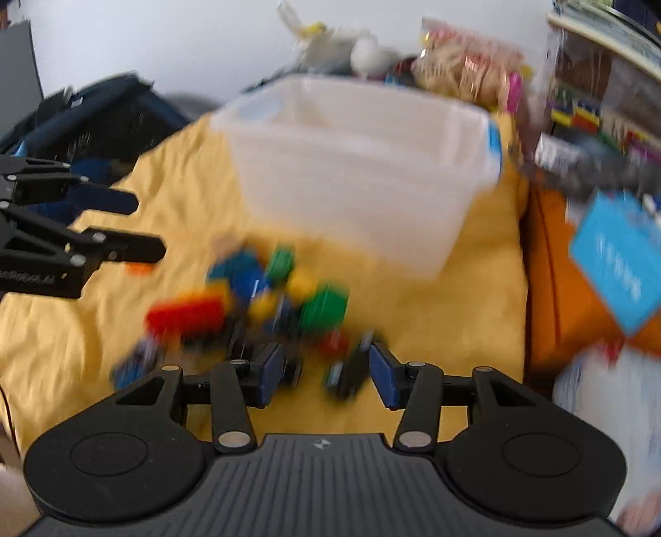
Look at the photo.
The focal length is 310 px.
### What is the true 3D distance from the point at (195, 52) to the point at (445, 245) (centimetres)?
100.0

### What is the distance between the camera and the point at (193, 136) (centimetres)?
46.6

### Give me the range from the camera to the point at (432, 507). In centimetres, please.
3.9

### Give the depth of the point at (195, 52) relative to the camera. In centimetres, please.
72.8

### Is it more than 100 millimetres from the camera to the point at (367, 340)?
Yep.

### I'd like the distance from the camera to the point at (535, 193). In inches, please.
14.2

